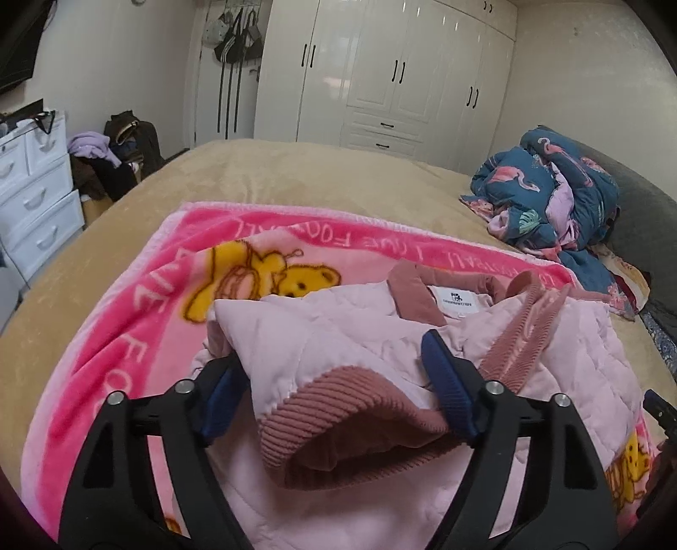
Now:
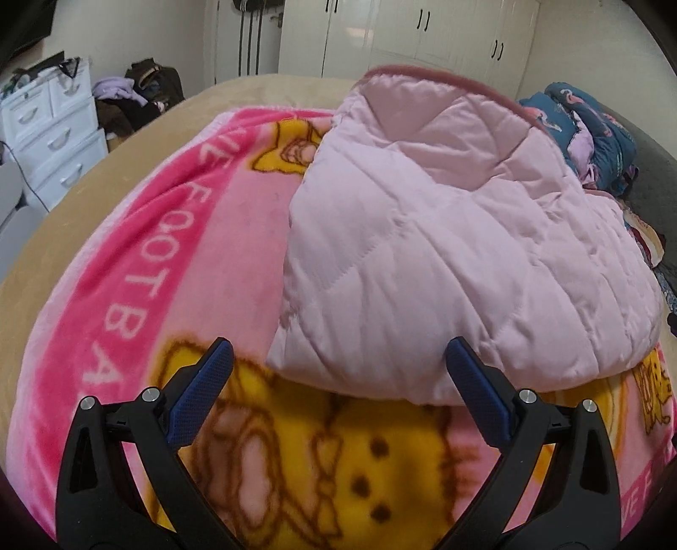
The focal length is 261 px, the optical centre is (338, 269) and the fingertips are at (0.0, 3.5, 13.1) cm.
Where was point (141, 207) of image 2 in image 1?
[85, 363]
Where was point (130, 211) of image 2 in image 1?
[77, 365]
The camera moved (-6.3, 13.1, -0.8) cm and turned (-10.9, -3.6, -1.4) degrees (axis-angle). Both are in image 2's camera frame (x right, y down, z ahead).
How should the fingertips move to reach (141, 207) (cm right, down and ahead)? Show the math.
Match in image 1: (85, 363)
Lens distortion: too large to triangulate
Depth ≈ 22.0 cm
Right of the camera ≈ -21.5 cm
Down from the camera ≈ -6.8 cm
Offset = (right, down, depth) - fingertips = (-21.5, -6.8, 22.0) - (0.0, 3.5, 13.1) = (-21.5, -10.3, 8.9) cm
Between the fingers? no
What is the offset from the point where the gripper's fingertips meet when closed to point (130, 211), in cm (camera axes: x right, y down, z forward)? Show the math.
Match in image 1: (77, 365)
Lens distortion: too large to triangulate
Depth ≈ 21.8 cm
Right of the camera ≈ -23.2 cm
Down from the camera ≈ -6.4 cm
Offset = (right, down, depth) - fingertips = (-23.2, -6.4, 21.8) - (0.0, 3.5, 13.1) = (-23.2, -9.9, 8.7) cm
Between the fingers? no
